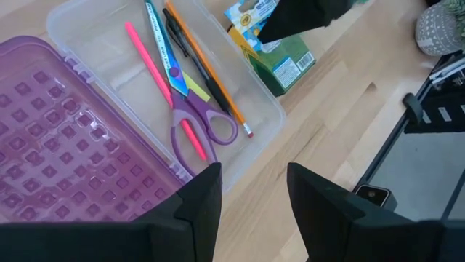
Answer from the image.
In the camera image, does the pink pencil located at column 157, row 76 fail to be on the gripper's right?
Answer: yes
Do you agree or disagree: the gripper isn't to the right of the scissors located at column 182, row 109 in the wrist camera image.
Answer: disagree
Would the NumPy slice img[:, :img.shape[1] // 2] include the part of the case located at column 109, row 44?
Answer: yes
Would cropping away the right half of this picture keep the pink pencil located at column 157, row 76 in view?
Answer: yes
